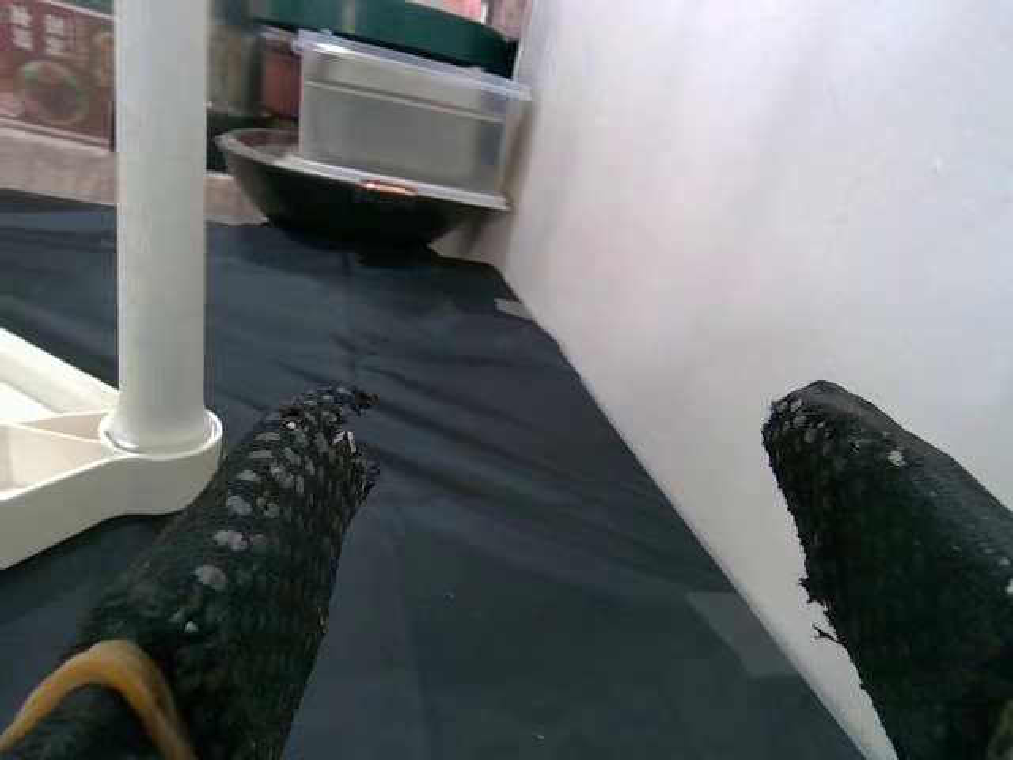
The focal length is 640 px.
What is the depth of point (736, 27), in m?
0.464
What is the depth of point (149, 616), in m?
0.057
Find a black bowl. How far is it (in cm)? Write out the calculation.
Location: (374, 212)
Edge pixels: (223, 154), (436, 239)
Apparent size = sqrt((436 - 223)^2 + (239 - 154)^2) = 229 px
Actual size ≈ 30.5 cm
Depth = focal length * actual size / apparent size = 640 * 30.5 / 229 = 85.2 cm
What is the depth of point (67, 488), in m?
0.287
